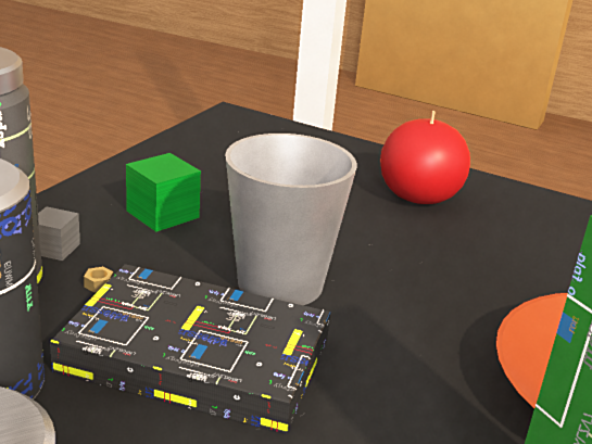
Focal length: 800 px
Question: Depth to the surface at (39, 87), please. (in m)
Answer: ~2.797 m.

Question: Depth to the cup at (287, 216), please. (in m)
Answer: ~0.469 m.

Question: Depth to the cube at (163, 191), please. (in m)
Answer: ~0.573 m.

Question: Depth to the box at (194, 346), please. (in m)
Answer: ~0.433 m.

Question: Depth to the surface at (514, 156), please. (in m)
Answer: ~2.603 m.

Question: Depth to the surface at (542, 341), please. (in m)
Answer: ~0.484 m.

